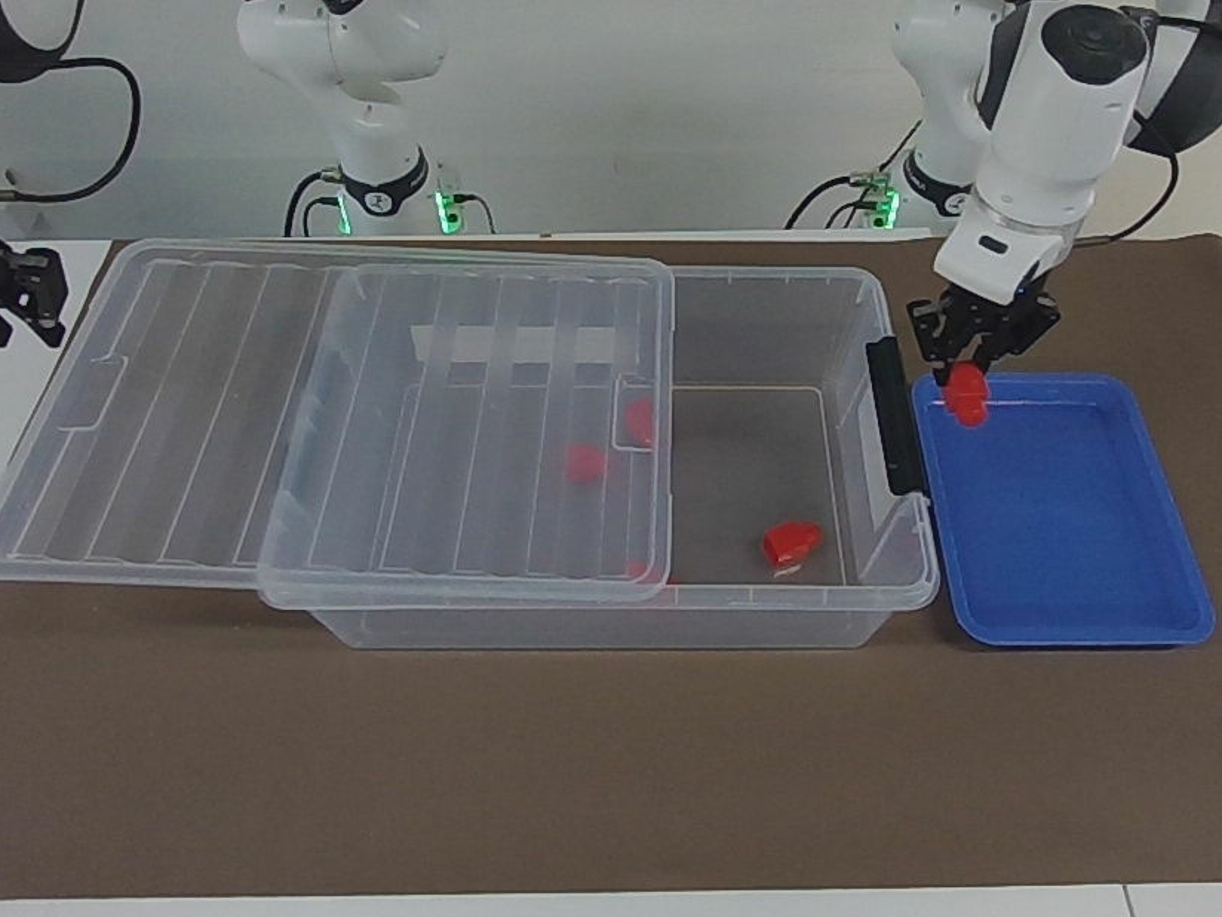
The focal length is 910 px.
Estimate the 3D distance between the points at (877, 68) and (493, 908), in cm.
156.9
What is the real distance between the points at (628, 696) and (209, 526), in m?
0.409
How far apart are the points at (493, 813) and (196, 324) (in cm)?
55.3
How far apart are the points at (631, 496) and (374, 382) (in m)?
0.278
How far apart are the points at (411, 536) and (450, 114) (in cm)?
126.1
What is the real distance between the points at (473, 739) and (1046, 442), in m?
0.707
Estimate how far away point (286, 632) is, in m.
0.911
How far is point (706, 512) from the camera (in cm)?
99.8
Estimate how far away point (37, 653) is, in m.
0.895
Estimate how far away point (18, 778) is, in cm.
82.7
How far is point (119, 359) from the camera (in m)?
0.881
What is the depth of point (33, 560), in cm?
75.4
